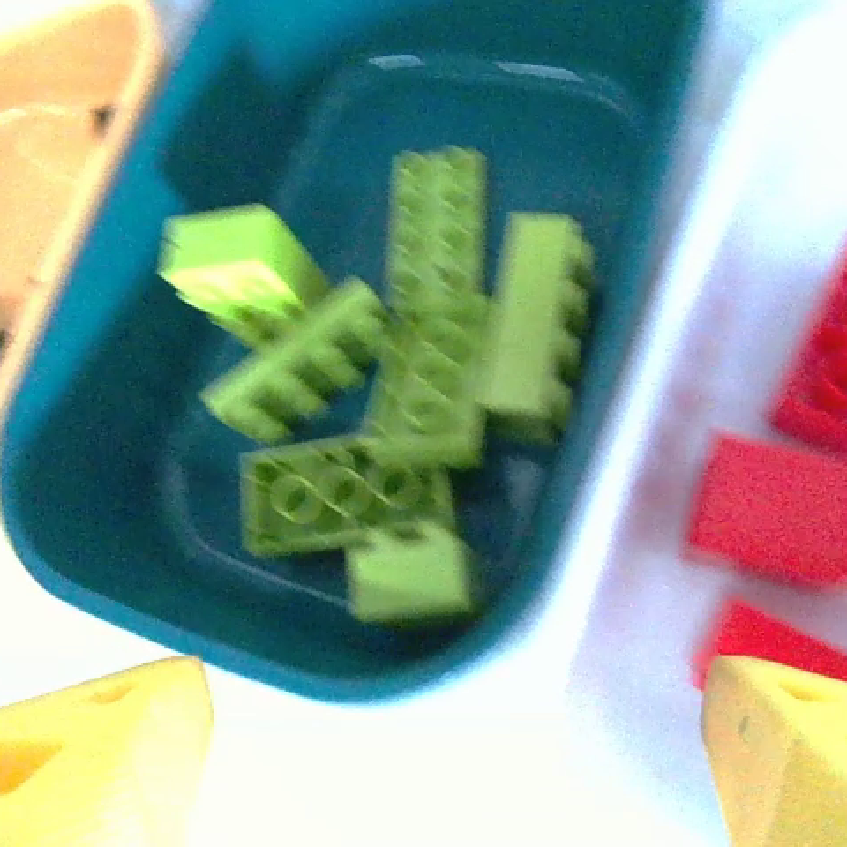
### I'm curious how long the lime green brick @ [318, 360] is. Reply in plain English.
My estimate is 6.3 cm.

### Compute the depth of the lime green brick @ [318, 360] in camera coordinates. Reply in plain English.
Looks like 22.5 cm.

